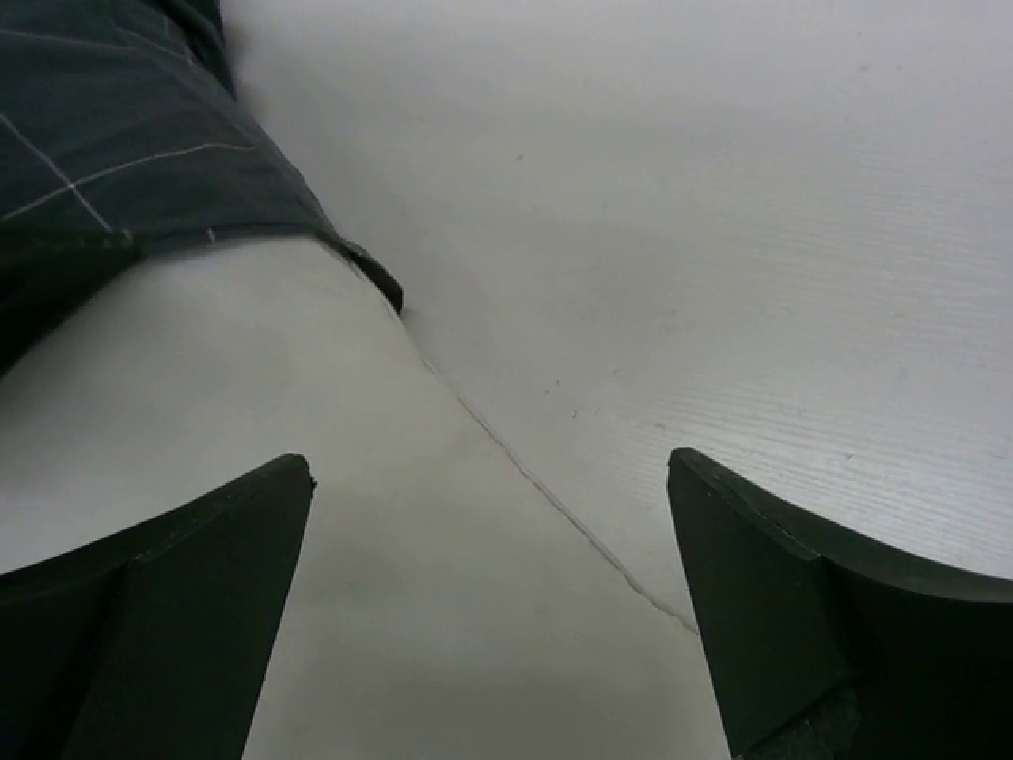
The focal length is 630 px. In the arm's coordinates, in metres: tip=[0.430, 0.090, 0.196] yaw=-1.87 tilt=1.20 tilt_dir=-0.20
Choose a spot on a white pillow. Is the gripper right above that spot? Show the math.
White pillow: at (459, 626)
Going straight down, the gripper lands at: (590, 527)
Error right in the image ≈ -0.030 m
Error up in the image ≈ -0.040 m
Image right, in the arm's axes = (cos(yaw), sin(yaw)) = (cos(-1.87), sin(-1.87)) = (-0.295, -0.956)
Image up, in the arm's axes = (-sin(yaw), cos(yaw)) = (0.956, -0.295)
Move = error right × image right + error up × image up = -0.030 × (-0.295, -0.956) + (-0.040) × (0.956, -0.295) = (-0.029, 0.040) m
New position = tip + move = (0.430, 0.090) + (-0.029, 0.040) = (0.401, 0.130) m
Length of the move = √((-0.029)² + 0.040²) = 0.049 m
Lined up (within 0.02 m)? 0.049 ≥ 0.02, so no
